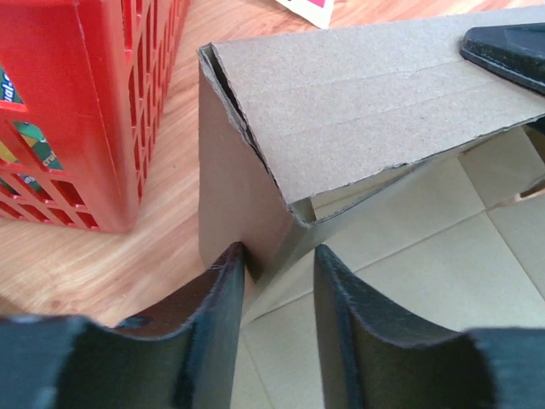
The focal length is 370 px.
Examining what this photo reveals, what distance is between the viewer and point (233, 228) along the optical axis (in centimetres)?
14.6

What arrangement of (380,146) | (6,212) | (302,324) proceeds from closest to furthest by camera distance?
(380,146)
(6,212)
(302,324)

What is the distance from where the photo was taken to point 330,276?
0.356 feet

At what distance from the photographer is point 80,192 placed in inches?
6.49

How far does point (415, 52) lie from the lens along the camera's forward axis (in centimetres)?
12.1

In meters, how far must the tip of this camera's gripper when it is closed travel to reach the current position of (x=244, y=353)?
0.12

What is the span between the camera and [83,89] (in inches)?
3.71

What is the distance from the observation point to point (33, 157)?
0.438 ft

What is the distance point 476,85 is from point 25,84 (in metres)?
0.13

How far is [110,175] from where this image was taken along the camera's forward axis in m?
0.15

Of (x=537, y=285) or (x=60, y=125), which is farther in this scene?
(x=537, y=285)

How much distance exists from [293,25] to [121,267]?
0.938ft

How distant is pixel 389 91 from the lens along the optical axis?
0.11 metres

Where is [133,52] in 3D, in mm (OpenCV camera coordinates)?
(-47, -51, 124)

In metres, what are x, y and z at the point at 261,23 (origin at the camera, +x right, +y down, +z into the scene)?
(-0.011, -0.180, 0.367)

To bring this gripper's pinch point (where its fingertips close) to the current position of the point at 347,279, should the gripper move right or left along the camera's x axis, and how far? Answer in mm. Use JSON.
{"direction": "right", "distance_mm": 19}

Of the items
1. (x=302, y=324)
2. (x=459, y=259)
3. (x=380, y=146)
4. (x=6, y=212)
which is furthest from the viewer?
(x=459, y=259)

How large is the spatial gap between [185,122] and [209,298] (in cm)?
23.9

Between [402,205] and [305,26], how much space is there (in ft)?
0.69

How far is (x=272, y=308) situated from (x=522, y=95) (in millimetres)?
192

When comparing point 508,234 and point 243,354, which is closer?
point 243,354

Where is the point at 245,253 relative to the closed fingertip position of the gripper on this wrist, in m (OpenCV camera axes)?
(-0.013, 0.000, -0.005)

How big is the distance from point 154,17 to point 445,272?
0.890 feet

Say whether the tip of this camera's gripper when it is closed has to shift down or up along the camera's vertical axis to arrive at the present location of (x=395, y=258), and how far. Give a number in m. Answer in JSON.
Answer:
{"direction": "down", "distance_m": 0.024}

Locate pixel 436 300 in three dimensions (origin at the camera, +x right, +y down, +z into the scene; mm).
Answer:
(129, 75, 284)

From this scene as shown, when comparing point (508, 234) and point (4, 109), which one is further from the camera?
point (508, 234)

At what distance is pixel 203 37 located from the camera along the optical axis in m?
0.34
